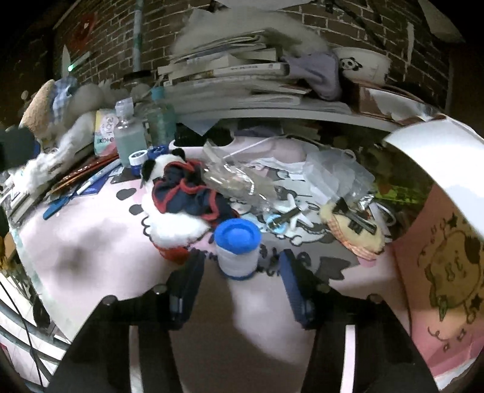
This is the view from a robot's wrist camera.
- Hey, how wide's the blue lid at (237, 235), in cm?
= 2.9
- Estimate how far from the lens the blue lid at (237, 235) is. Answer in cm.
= 11.8
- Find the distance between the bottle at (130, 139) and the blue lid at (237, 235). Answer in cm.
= 21.7
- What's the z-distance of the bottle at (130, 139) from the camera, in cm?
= 21.7
